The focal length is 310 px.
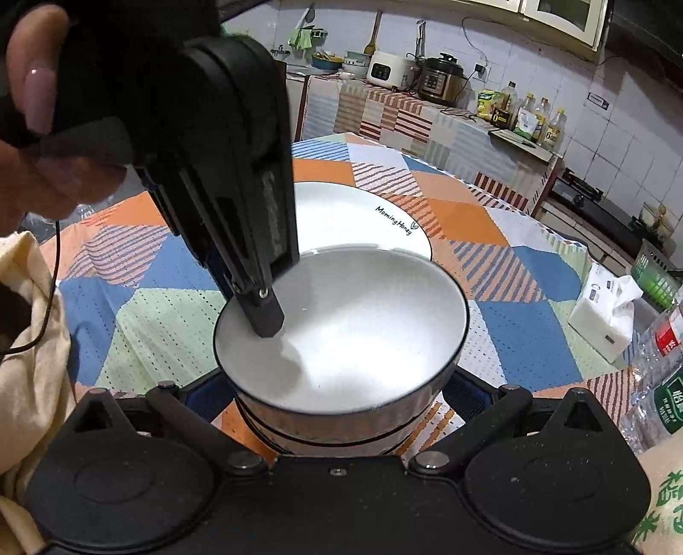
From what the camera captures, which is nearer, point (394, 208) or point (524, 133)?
point (394, 208)

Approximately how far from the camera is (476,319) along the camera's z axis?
330mm

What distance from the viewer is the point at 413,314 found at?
15.4 cm

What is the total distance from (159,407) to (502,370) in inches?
11.90

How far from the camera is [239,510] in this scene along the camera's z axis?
0.043 meters

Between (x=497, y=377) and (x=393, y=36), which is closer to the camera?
(x=497, y=377)

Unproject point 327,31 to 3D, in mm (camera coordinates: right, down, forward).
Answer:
(-68, -1865, 1661)

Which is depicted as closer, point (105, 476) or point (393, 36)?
point (105, 476)

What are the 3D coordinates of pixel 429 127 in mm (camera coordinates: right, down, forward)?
(420, -770, 1259)

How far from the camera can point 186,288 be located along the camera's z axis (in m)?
0.305

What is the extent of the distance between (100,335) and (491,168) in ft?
4.626

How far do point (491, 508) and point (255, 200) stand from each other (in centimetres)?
9.6

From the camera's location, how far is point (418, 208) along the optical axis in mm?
492

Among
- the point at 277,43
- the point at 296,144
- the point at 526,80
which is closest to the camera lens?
the point at 296,144

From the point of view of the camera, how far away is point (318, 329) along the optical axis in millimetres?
167

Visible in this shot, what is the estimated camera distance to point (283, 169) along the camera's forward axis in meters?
0.088

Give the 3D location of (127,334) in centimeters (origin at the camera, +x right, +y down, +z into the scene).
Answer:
(-19.5, 3.5, 25.0)

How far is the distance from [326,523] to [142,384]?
0.242 meters

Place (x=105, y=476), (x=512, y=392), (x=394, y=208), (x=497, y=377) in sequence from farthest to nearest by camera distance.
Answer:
(x=394, y=208)
(x=497, y=377)
(x=512, y=392)
(x=105, y=476)

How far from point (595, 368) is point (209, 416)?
41.8cm

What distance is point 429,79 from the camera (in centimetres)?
130.5

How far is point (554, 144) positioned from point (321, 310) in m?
1.701

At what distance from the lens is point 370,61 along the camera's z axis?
1.529 metres
